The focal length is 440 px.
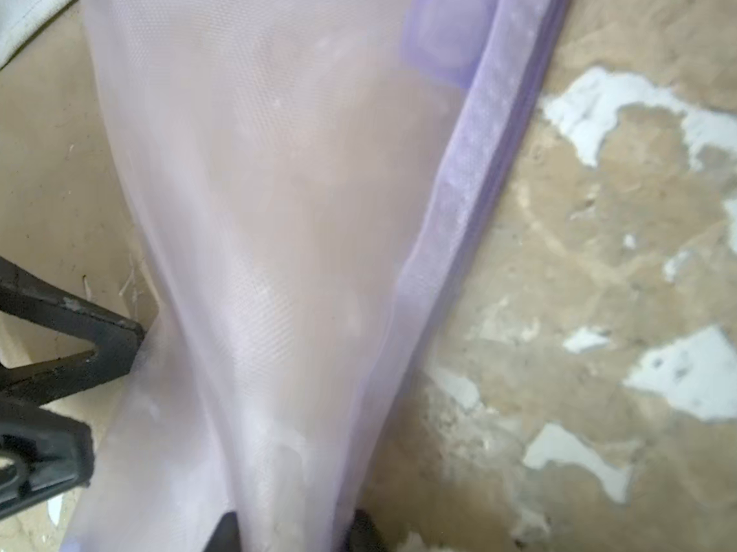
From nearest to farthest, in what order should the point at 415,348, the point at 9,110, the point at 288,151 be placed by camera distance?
the point at 415,348 < the point at 288,151 < the point at 9,110

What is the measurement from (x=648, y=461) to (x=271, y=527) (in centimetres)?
8.0

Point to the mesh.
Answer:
(278, 238)

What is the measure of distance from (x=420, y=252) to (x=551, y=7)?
0.179 feet

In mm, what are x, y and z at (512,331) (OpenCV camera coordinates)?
(28, 11, 94)

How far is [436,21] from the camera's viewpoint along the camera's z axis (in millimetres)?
113

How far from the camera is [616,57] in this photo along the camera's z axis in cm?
9.6

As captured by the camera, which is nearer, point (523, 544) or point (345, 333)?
point (523, 544)

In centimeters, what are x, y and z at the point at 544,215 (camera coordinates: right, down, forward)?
(3.4, -1.1, 9.6)

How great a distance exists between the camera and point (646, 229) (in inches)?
3.51

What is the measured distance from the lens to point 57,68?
19.4cm

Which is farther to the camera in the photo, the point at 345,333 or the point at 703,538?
the point at 345,333

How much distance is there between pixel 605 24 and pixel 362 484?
103 mm

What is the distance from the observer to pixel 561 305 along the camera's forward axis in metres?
0.092

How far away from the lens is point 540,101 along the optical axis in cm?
10.0

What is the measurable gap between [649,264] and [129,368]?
0.461ft

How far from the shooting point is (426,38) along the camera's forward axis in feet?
0.371

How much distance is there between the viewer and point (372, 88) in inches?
4.58
